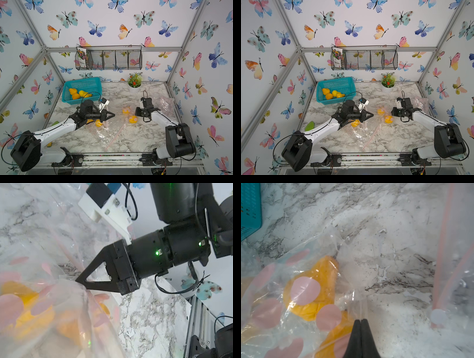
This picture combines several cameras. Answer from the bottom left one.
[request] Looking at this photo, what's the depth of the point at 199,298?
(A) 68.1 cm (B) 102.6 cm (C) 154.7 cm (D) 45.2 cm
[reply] A
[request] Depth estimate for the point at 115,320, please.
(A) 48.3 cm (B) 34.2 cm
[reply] B
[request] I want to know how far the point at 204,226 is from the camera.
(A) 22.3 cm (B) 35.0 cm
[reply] A
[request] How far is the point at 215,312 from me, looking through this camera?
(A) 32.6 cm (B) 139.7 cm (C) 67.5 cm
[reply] C
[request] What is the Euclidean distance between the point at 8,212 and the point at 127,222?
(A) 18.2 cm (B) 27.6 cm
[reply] B
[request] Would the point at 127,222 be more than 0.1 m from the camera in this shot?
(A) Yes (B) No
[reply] A
